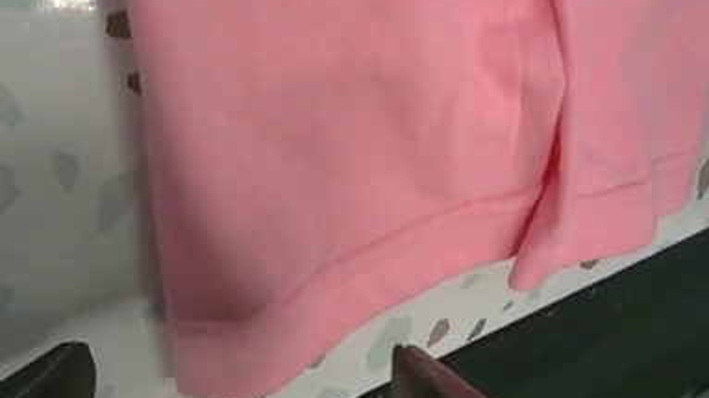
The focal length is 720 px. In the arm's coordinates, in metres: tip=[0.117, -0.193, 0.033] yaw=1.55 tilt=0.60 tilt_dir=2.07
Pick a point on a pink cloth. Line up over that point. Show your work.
Pink cloth: at (428, 8)
Going straight down, the gripper lands at: (192, 299)
Error right in the image ~ 0.068 m
Error up in the image ~ 0.056 m
Image right, in the arm's axes = (cos(yaw), sin(yaw)) = (cos(1.55), sin(1.55)) = (0.021, 1.000)
Image up, in the arm's axes = (-sin(yaw), cos(yaw)) = (-1.000, 0.021)
Move = error right * image right + error up * image up = 0.068 * (0.021, 1.000) + 0.056 * (-1.000, 0.021) = (-0.055, 0.069) m
Target = tip + move = (0.117, -0.193) + (-0.055, 0.069) = (0.062, -0.124) m
Length of the move = sqrt((-0.055)**2 + 0.069**2) = 0.088 m
Lined up before moving (within 0.02 m)? 0.088 >= 0.02, so no
